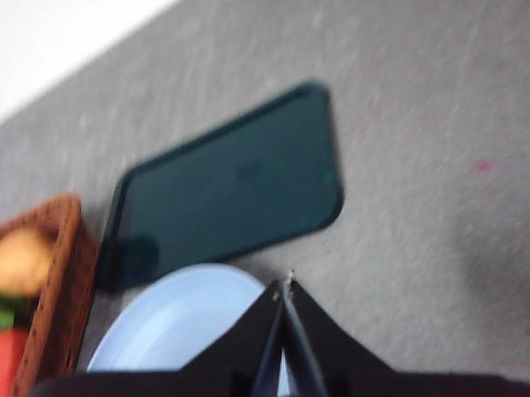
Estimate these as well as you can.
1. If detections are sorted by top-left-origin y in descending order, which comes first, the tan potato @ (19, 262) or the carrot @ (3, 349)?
the carrot
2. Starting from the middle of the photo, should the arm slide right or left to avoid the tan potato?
right
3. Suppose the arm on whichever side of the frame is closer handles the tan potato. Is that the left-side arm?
yes
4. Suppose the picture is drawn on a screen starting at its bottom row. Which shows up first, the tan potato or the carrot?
the carrot
